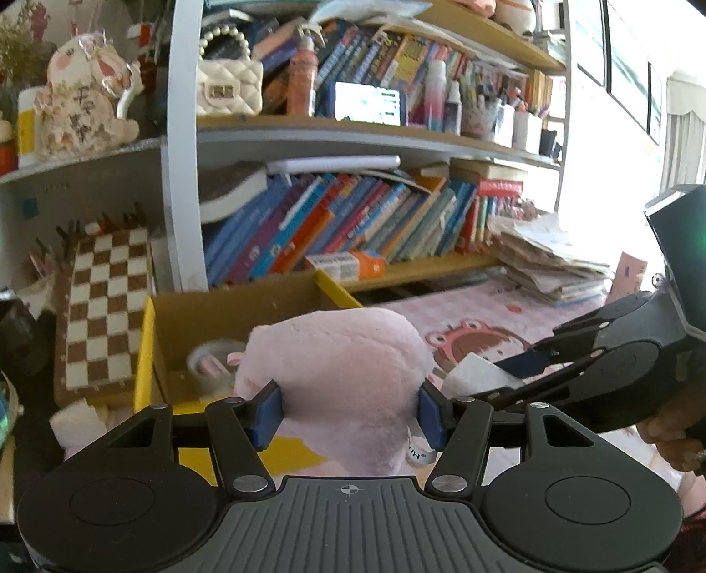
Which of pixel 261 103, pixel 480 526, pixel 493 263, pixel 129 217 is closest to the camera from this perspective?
pixel 480 526

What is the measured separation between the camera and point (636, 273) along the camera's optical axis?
57.5 centimetres

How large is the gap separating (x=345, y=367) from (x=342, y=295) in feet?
0.924

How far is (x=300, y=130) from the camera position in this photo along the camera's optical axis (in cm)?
57.3

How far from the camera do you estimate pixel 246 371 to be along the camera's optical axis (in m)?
0.143

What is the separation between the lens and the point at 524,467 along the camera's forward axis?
0.059m

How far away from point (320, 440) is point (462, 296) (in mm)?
622

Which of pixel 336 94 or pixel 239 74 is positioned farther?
pixel 336 94

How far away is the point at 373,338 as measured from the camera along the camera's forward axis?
136mm

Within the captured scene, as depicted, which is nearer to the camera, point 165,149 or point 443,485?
point 443,485

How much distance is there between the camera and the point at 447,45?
23.09 inches

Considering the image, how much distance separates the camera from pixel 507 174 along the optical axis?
0.832 metres

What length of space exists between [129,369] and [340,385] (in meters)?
0.335

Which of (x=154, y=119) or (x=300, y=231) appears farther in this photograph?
(x=300, y=231)

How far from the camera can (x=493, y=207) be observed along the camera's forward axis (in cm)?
87.3

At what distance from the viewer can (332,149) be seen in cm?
73.9

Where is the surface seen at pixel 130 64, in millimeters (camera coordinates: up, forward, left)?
(285, 290, 277)

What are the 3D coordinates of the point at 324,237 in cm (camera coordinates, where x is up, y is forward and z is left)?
(9.3, 64.2, 5.4)

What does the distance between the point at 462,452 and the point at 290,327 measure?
9.6cm

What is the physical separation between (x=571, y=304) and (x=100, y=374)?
915 millimetres

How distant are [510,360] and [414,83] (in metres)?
0.601

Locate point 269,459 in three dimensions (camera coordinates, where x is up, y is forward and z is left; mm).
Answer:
(-155, 272, 75)

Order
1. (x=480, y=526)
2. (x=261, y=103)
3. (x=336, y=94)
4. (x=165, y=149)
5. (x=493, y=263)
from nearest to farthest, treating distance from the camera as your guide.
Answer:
1. (x=480, y=526)
2. (x=165, y=149)
3. (x=261, y=103)
4. (x=336, y=94)
5. (x=493, y=263)
